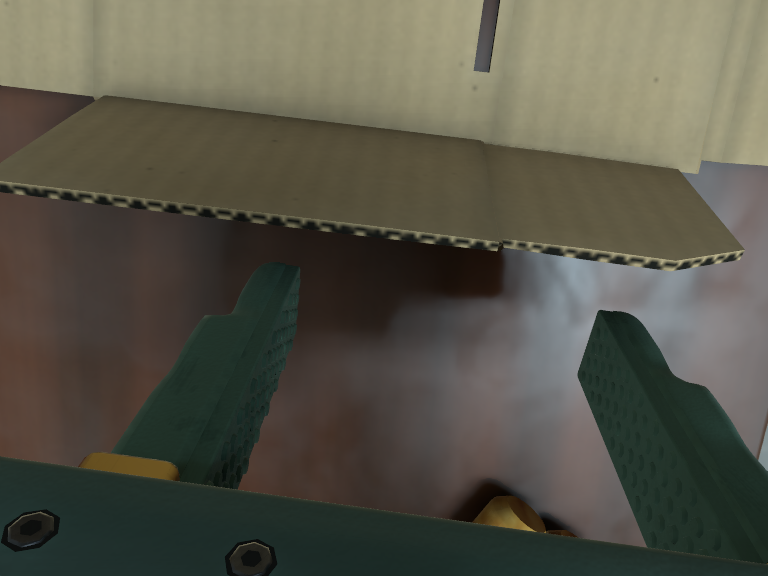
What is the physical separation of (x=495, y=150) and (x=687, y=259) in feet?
0.21

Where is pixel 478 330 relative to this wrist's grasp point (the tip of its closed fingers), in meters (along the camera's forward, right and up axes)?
(0.050, 0.017, -0.006)

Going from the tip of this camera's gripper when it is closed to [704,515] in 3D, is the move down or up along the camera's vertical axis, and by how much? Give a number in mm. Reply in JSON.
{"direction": "down", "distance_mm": 26}

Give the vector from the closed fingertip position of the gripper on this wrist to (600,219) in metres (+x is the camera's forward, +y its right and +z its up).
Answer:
(-0.004, 0.038, 0.025)

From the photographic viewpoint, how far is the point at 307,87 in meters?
0.18

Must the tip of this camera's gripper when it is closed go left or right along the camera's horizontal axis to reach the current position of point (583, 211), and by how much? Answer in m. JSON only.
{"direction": "right", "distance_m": 0.035}

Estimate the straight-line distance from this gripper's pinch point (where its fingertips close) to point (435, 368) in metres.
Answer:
0.06

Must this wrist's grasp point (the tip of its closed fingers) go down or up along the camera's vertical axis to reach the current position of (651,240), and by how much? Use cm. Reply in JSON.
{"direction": "up", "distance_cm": 2.0}

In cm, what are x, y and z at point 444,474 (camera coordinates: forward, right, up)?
(21.5, 2.2, -6.7)

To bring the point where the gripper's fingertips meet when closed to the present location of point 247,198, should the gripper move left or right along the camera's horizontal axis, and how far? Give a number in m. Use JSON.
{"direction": "left", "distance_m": 0.046}

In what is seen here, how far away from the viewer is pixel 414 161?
0.17m

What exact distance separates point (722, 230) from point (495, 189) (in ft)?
0.19

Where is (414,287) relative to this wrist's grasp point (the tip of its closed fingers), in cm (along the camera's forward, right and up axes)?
(4.7, -0.5, 0.9)

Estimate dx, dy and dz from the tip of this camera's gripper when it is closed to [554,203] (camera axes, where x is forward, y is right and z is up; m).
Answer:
(0.001, 0.028, 0.030)

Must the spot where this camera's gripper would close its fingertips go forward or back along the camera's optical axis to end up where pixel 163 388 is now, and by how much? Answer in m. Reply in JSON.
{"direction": "back", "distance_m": 0.054}

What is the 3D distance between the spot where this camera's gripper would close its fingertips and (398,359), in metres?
0.06

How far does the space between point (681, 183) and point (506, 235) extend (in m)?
0.07

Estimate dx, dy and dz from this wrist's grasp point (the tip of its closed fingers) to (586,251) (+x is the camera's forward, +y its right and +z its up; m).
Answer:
(-0.016, 0.031, 0.017)

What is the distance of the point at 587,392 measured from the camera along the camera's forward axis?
0.15 m

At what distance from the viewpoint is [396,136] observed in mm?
179
